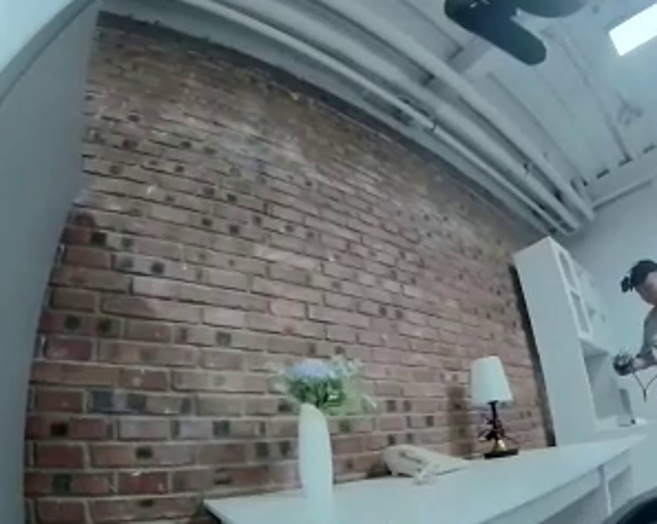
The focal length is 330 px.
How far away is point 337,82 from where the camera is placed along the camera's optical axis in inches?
68.02

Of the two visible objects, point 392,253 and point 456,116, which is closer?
point 392,253

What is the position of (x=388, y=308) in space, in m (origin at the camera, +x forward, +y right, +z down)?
(1.213, 0.218, 0.165)

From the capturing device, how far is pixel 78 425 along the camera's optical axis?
580 mm

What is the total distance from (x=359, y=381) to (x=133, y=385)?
635mm

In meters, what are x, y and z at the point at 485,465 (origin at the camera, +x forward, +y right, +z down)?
(0.772, 0.456, 0.569)

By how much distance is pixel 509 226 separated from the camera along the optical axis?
90.47 inches

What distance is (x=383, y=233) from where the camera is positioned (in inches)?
55.42

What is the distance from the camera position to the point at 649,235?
2241 mm

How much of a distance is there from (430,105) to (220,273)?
4.710 ft

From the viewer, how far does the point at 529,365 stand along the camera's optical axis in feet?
5.323

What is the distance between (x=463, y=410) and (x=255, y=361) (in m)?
0.862

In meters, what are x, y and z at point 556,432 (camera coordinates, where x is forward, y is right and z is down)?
(1.360, 1.215, 0.836)

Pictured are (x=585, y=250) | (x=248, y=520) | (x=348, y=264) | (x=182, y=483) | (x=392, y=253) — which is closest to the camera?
(x=248, y=520)

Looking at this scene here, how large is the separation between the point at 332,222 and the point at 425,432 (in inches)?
32.83

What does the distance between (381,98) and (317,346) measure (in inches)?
52.55

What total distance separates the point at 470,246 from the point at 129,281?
1606 millimetres

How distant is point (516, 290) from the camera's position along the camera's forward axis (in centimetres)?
190.9

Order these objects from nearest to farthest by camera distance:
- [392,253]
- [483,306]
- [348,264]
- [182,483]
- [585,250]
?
[182,483]
[348,264]
[392,253]
[483,306]
[585,250]

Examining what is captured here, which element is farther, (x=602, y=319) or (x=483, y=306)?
(x=602, y=319)

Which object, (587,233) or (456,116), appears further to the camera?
(587,233)

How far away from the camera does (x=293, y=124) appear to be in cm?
143.4

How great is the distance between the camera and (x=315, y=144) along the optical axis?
1.445 m
